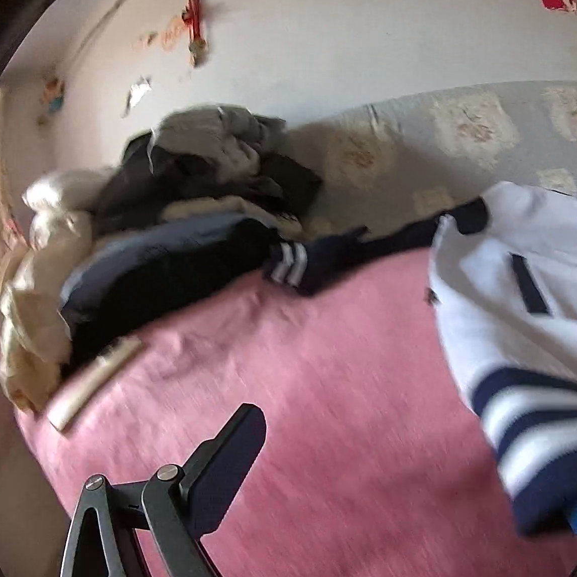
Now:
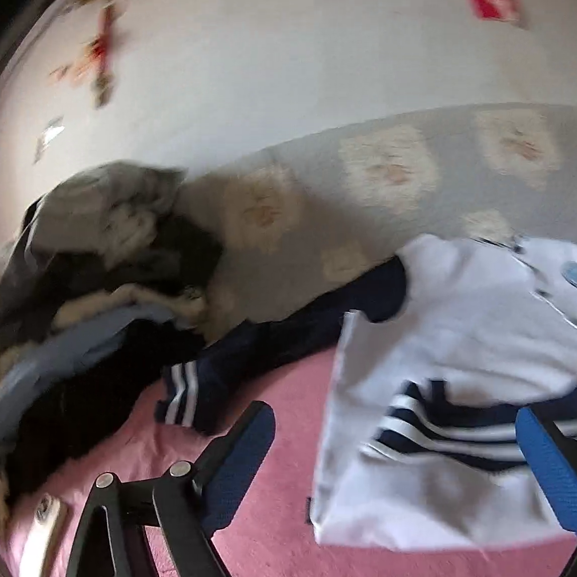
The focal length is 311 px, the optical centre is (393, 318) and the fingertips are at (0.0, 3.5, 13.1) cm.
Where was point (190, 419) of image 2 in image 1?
[296, 280]
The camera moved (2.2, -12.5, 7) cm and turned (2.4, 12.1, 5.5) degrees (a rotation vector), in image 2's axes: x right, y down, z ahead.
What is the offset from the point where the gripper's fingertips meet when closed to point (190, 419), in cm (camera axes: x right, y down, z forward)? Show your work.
Match in image 1: (296, 280)
Lens distortion: too large to triangulate
Depth by eye ≈ 26.9 cm
Right of the camera ≈ -21.9 cm
Down from the camera ≈ 10.8 cm
Offset = (right, down, depth) − fingertips = (-21.9, 10.8, 26.9) − (0.0, 3.5, 13.1) = (-21.9, 7.3, 13.8) cm
Would closing now pinch that exact spot? no
